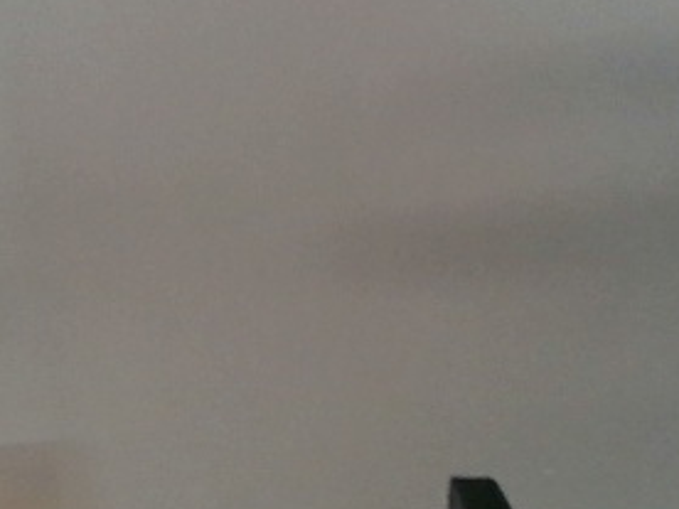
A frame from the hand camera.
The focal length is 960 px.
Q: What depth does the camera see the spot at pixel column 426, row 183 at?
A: The spot at pixel column 426, row 183 sits 0.505 metres from the camera.
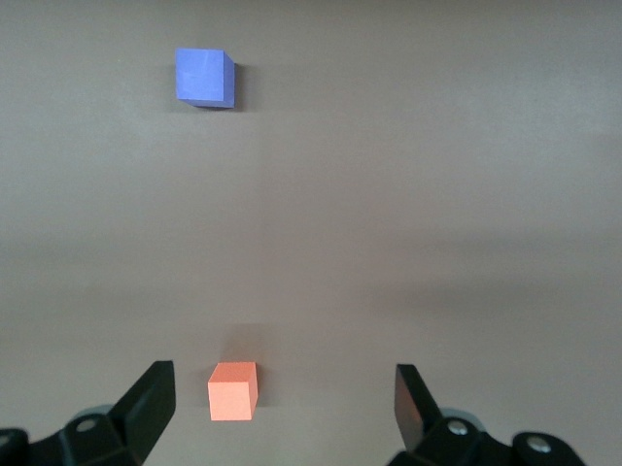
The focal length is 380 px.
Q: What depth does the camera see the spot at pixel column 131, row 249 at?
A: The spot at pixel column 131, row 249 sits 0.568 metres from the camera.
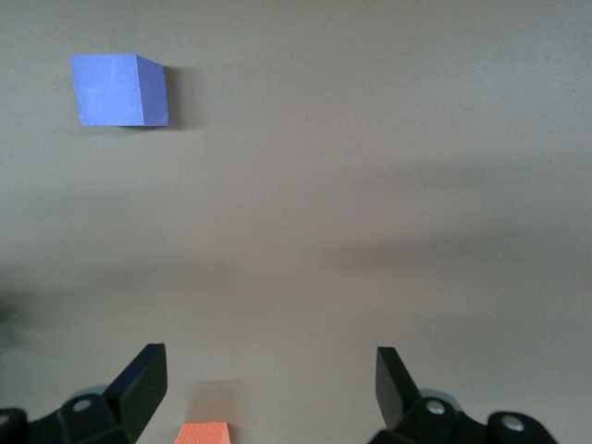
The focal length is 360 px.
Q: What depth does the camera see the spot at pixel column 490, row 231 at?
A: The spot at pixel column 490, row 231 sits 0.405 metres from the camera.
